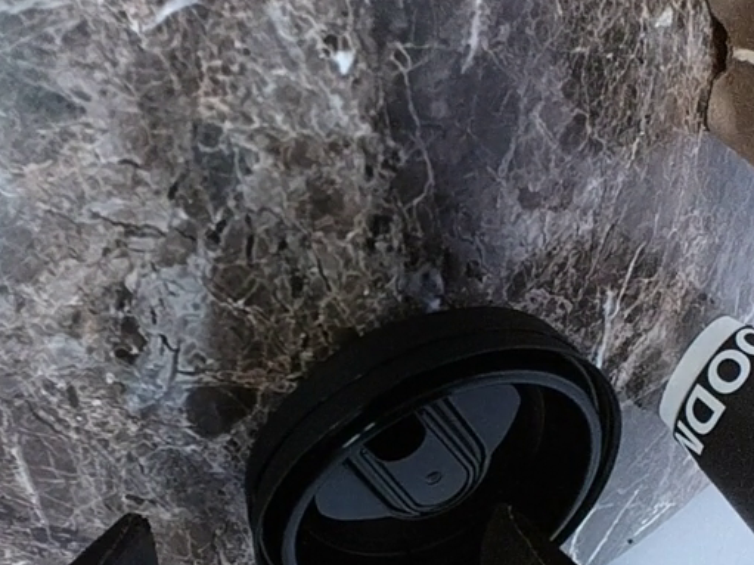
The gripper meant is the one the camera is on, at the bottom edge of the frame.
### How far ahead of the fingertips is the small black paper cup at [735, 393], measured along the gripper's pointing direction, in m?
0.057

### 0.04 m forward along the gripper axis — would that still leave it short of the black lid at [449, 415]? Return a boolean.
False

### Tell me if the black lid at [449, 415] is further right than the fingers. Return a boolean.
True

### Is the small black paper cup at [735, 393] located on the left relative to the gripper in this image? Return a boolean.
False

